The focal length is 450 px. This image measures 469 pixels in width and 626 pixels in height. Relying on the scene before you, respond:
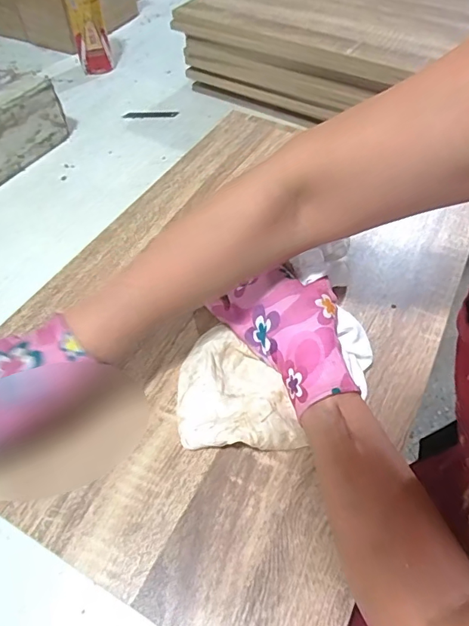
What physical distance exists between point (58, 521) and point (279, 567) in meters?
0.163

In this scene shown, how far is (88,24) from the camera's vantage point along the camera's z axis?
0.893m

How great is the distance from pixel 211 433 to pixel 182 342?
10.7cm

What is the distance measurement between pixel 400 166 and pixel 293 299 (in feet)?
0.453

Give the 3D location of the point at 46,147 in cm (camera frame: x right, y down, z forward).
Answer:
(-32.3, -28.2, 77.6)

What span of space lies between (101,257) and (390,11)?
0.662 meters

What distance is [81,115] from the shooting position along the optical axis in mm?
861

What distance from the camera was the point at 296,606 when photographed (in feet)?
0.970

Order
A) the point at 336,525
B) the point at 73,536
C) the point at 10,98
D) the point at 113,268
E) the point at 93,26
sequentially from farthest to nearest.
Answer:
the point at 93,26
the point at 10,98
the point at 113,268
the point at 73,536
the point at 336,525

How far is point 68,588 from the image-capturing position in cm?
38.2

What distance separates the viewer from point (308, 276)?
0.403 metres

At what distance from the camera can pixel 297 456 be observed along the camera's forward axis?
35.7 centimetres

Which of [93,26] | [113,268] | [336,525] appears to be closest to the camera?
[336,525]

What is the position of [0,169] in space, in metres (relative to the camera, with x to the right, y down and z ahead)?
(-0.373, -0.227, 0.719)

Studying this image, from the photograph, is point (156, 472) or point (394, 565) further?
point (156, 472)

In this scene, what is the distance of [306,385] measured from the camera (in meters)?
0.347

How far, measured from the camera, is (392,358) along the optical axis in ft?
1.359

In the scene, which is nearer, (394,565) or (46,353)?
(394,565)

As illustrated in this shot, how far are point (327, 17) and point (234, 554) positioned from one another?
80.8 centimetres

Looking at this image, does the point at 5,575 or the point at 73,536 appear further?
the point at 5,575

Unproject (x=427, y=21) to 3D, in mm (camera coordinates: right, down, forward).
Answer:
(306, -461, 742)

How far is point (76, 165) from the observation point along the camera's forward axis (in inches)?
29.82

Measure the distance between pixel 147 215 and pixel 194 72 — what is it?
18.96 inches
